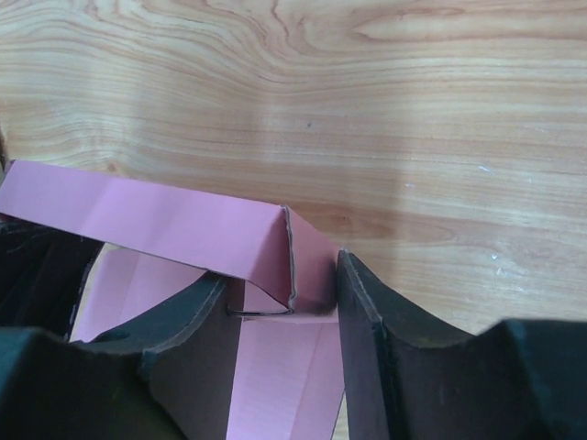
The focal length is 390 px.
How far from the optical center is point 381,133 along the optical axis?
18.8 centimetres

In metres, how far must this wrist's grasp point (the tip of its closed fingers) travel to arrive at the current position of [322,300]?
0.023

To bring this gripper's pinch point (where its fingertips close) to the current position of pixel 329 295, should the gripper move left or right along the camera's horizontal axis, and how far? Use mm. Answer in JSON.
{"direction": "right", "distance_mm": 21}

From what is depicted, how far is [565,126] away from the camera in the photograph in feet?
0.546

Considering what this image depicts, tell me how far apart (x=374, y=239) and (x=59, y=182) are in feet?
0.453

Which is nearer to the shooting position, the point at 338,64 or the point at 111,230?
the point at 111,230

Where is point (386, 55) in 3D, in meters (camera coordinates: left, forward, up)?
(-0.044, 0.183, 0.077)

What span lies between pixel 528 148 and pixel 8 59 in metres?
0.303

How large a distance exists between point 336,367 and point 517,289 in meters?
0.092

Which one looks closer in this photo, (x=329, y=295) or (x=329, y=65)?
(x=329, y=295)

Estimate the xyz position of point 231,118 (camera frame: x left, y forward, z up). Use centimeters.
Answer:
(3.3, 20.8, 5.4)

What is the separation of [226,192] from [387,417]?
161 mm

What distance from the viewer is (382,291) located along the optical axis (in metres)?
0.104

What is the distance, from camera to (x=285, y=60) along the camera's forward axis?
197mm

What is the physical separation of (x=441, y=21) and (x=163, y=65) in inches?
5.68

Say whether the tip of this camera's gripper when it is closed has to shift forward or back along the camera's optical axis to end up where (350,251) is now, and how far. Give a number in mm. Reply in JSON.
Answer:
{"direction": "forward", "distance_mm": 48}

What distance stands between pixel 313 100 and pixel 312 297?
10.6cm

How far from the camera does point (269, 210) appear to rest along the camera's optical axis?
0.114 meters

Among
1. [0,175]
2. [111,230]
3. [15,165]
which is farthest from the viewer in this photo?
[0,175]

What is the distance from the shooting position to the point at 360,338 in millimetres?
93

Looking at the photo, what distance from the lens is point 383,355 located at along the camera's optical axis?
72mm

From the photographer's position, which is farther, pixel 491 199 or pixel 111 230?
pixel 491 199

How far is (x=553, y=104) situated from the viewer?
16.7 centimetres

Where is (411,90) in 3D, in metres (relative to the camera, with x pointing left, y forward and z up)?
(-0.055, 0.182, 0.060)

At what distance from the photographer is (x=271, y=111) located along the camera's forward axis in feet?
0.661

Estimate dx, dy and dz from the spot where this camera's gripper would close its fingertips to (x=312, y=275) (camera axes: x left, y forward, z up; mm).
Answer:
(-14, -17, -1)

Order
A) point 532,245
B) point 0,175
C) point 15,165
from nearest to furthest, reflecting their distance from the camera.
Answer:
point 15,165 → point 532,245 → point 0,175
